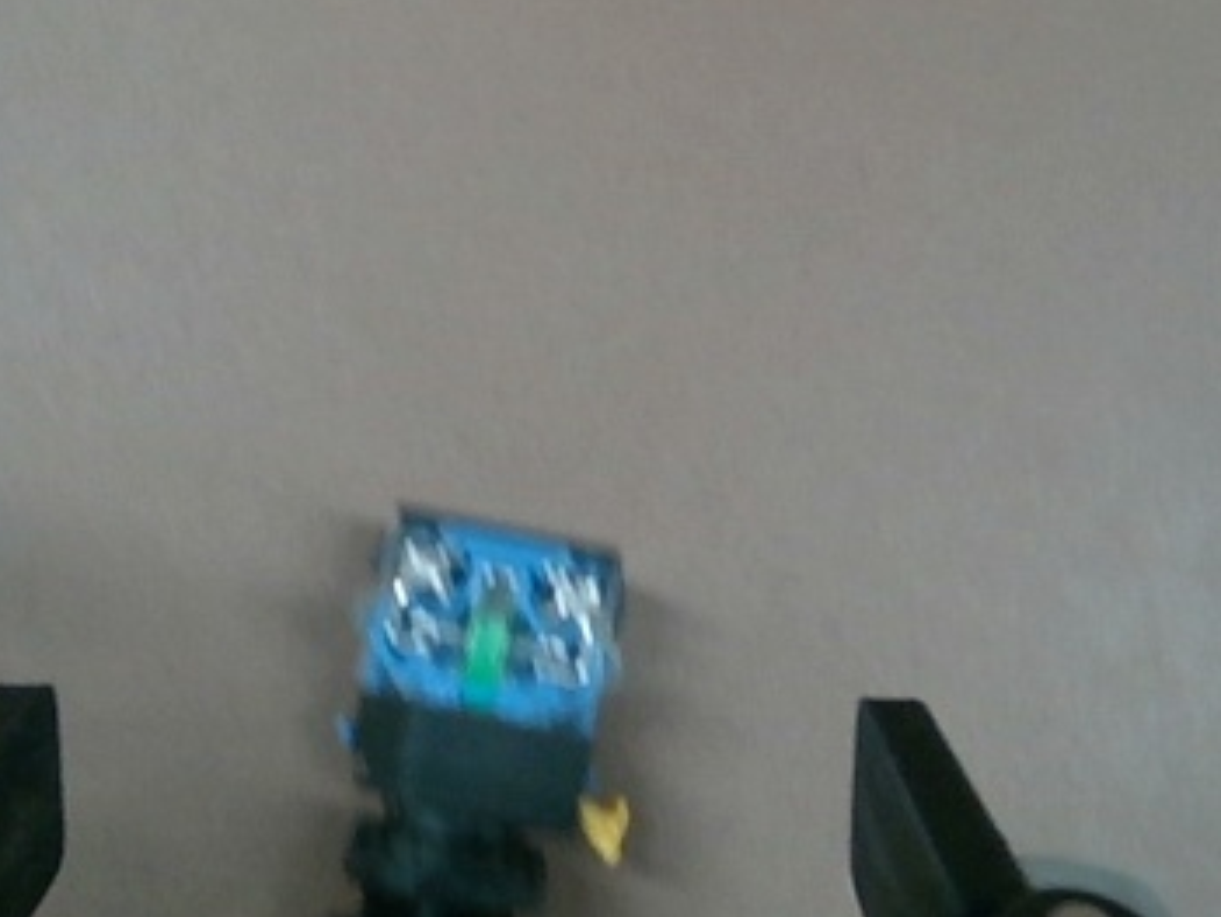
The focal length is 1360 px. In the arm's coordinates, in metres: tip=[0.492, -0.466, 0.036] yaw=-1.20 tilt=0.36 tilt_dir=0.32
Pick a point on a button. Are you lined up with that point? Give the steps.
Button: at (476, 761)
Spot straight below the gripper: (464, 768)
Offset right in the image ≈ 0.002 m
Offset up in the image ≈ 0.002 m
Image right, in the arm's axes = (cos(yaw), sin(yaw)) = (cos(-1.20), sin(-1.20)) = (0.362, -0.932)
Image up, in the arm's axes = (-sin(yaw), cos(yaw)) = (0.932, 0.362)
Move = offset right * image right + offset up * image up = 0.002 * (0.362, -0.932) + 0.002 * (0.932, 0.362) = (0.003, -0.001) m
New position = tip + move = (0.492, -0.466) + (0.003, -0.001) = (0.495, -0.467) m
Distance to move = sqrt(0.003^2 + (-0.001)^2) = 0.003 m
Lined up (within 0.02 m)? 0.003 < 0.02, so yes
